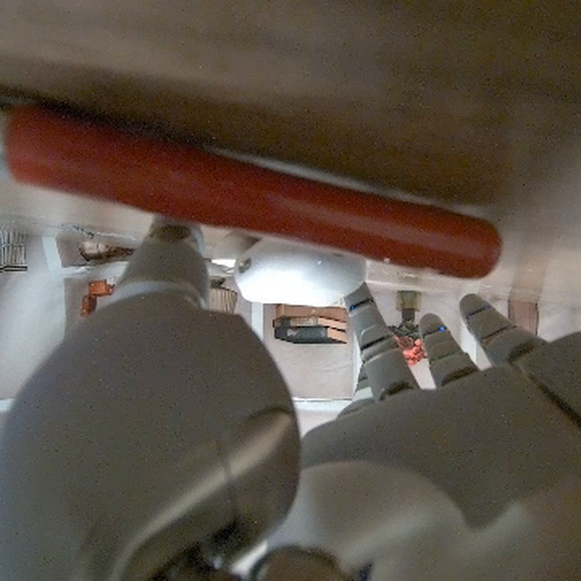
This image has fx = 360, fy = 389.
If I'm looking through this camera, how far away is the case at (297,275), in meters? 0.140 meters
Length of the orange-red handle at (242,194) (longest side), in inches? 3.4 inches
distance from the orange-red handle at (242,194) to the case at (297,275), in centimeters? 8.2 centimeters
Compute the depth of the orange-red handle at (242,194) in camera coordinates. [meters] 0.059 meters
